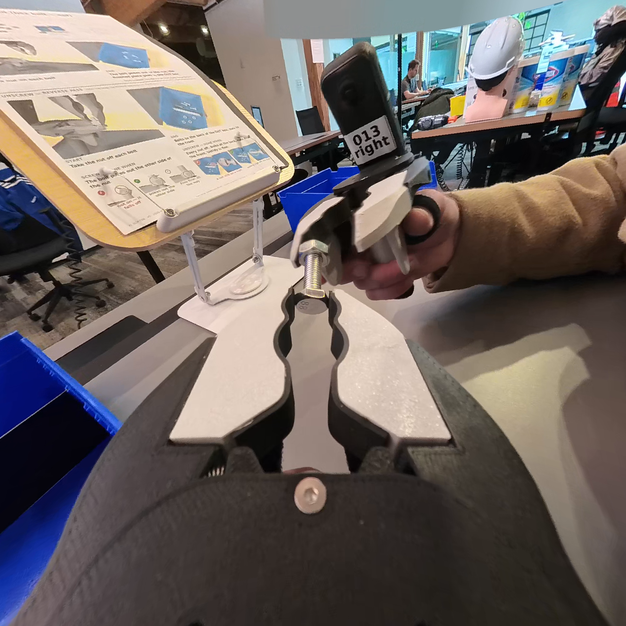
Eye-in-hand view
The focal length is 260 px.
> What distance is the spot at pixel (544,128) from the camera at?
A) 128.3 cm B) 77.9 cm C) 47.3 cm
A
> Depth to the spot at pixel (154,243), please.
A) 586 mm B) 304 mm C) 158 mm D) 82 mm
B
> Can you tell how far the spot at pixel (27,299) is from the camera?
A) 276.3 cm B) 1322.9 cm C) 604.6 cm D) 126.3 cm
A
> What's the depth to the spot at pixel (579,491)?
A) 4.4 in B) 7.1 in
B
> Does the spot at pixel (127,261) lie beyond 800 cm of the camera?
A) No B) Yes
A
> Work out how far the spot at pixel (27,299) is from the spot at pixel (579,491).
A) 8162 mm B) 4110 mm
B
